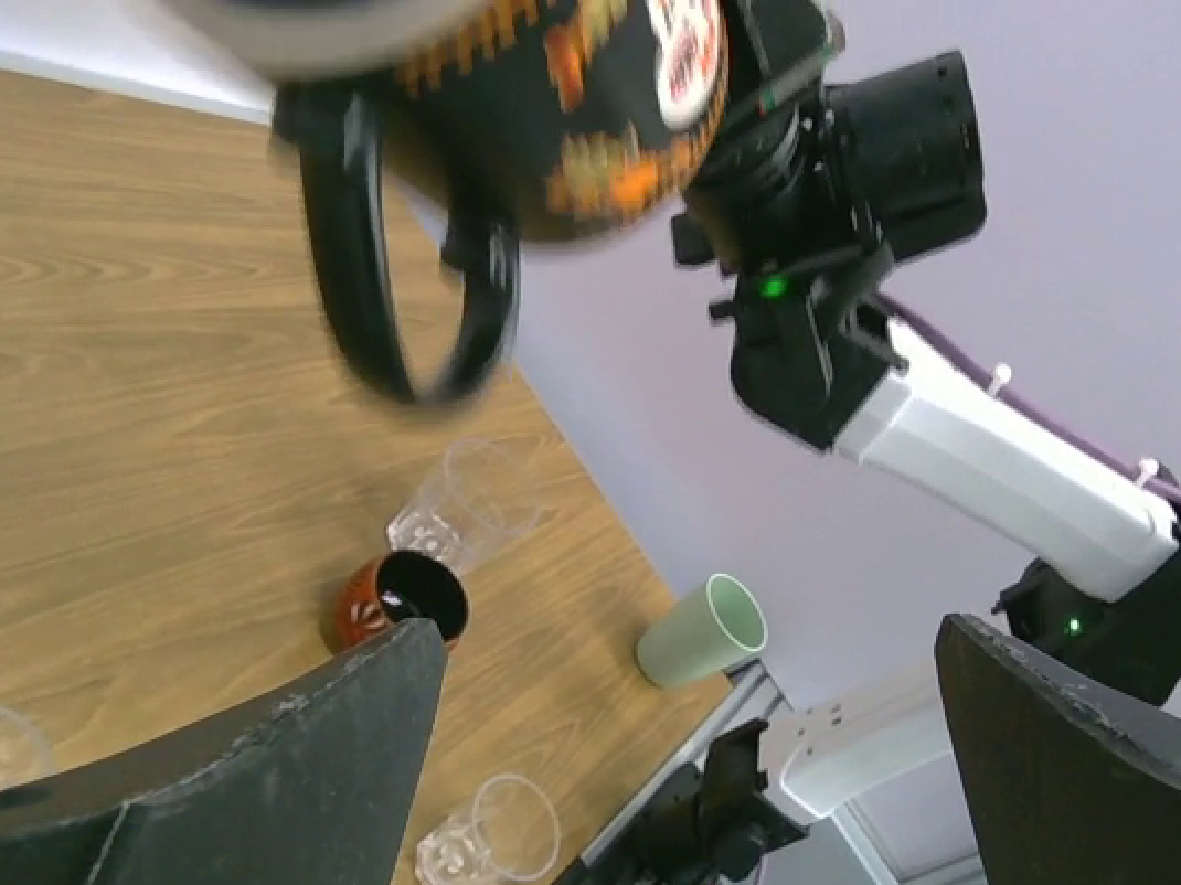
Suppose each object is pasted where the other one was. Is the mint-green cup at (711, 630) now to the left or right of the orange-red cup at (396, 585)?
Answer: left
Which has fewer pixel columns between it and the image's left edge: the orange-red cup at (396, 585) or the mint-green cup at (711, 630)?
Answer: the orange-red cup
Relative to the mint-green cup at (711, 630), does the dark mug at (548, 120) belong to the background or the foreground of the shot?
Answer: the foreground
